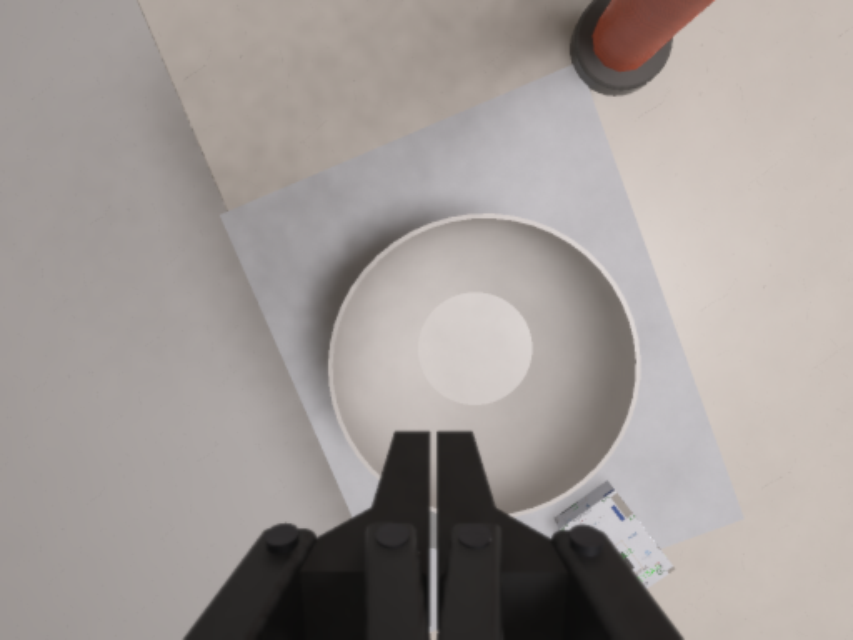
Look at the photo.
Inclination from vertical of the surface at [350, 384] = 18°
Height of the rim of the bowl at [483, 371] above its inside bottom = 11 centimetres
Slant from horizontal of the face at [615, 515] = 0°
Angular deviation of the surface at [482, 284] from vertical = 53°
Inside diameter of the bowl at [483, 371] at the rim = 25 centimetres
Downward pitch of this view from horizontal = 83°
